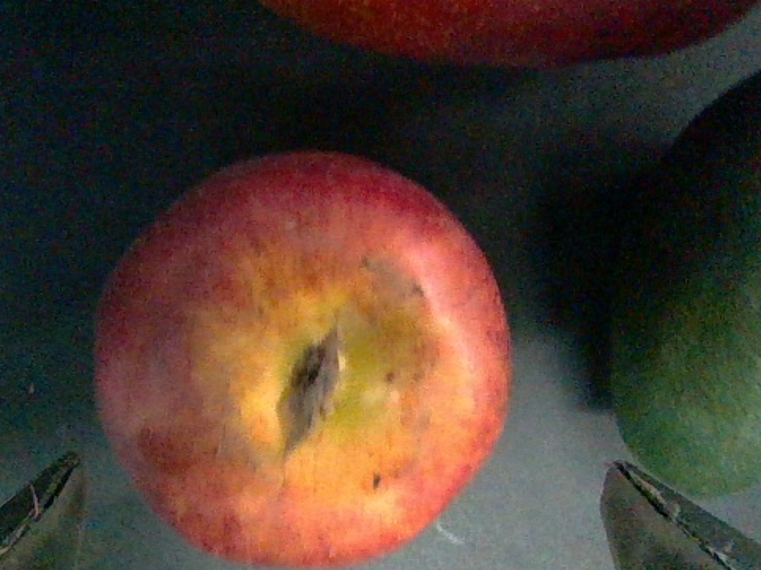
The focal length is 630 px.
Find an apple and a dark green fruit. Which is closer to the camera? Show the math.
Apple: pixel (303, 355), depth ≈ 8.2 cm
Dark green fruit: pixel (719, 303), depth ≈ 10.3 cm
Compare the depths: 8.2 < 10.3
Closer: apple
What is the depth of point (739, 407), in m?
0.102
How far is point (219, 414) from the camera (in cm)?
8.2
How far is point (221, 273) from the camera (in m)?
0.083
